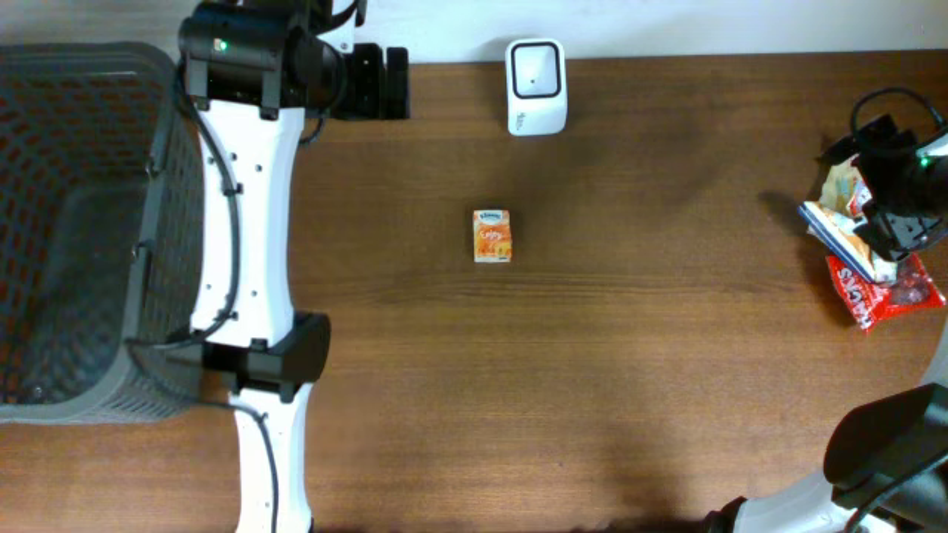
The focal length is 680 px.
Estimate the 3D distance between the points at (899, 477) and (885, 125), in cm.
38.2
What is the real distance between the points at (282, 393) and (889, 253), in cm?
61.1
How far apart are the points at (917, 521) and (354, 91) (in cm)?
56.5
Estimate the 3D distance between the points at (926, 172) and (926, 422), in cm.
29.8
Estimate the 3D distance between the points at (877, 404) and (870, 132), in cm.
32.3
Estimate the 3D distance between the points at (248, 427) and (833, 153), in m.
0.625
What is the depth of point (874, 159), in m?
0.654
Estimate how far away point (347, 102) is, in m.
0.630
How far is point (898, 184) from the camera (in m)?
0.639
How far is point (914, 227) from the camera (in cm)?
66.6
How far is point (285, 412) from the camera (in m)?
0.598
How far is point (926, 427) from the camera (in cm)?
42.0
